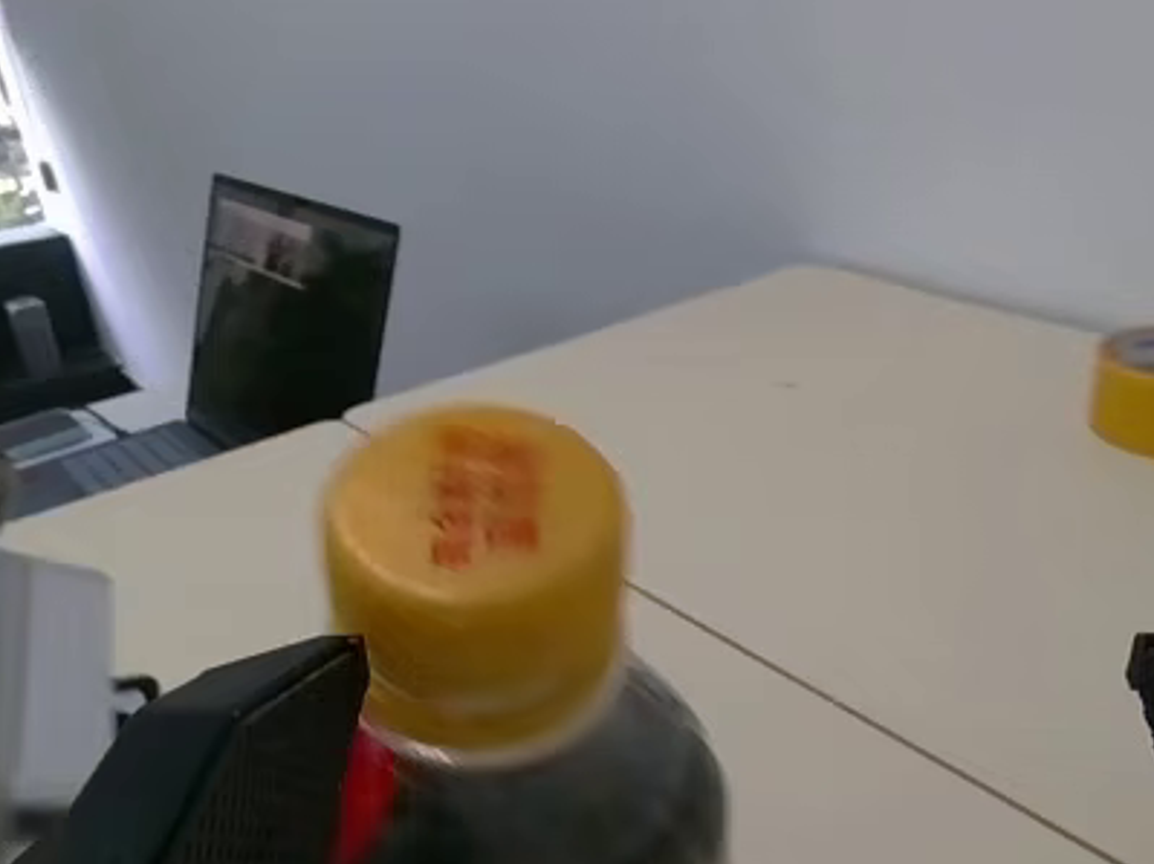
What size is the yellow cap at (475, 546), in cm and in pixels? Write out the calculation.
Actual span ~ 3.4 cm
Opposite edges: (475, 405), (475, 746)
Span in pixels = 746 - 405 = 341 px
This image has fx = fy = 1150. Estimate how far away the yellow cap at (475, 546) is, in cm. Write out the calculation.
Distance = focal length * actual span / span in pixels = 1150 * 3.4 / 341 = 11.5 cm
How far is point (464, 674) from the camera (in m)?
0.105
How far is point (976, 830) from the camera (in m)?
0.337
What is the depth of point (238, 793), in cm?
7.4
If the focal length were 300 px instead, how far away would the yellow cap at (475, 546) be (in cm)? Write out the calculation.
Distance = focal length * actual span / span in pixels = 300 * 3.4 / 341 = 3.0 cm
